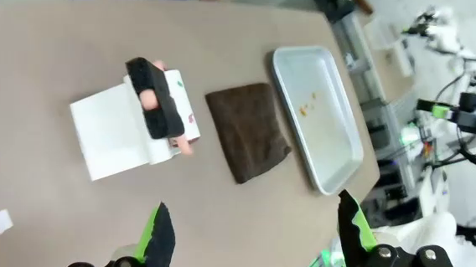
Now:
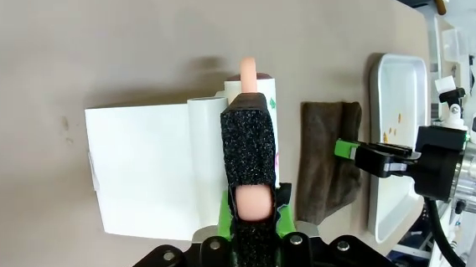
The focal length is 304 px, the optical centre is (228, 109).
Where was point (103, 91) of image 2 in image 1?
[78, 94]
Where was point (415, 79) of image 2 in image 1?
[323, 65]
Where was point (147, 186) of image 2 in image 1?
[111, 136]
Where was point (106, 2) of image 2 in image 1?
[72, 46]
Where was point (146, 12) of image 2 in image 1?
[95, 48]
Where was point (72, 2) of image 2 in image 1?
[53, 47]
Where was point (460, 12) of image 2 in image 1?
[387, 6]
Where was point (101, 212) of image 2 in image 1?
[88, 166]
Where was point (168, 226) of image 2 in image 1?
[128, 158]
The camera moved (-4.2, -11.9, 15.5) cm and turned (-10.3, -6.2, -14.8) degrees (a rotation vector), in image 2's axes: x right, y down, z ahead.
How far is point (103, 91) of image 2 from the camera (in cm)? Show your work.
Match in image 1: (78, 94)
Lens distortion: too large to triangulate
Depth by eye ≈ 22.4 cm
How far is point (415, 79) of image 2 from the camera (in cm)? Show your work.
Match in image 1: (323, 65)
Lens distortion: too large to triangulate
Depth by eye ≈ 63.7 cm
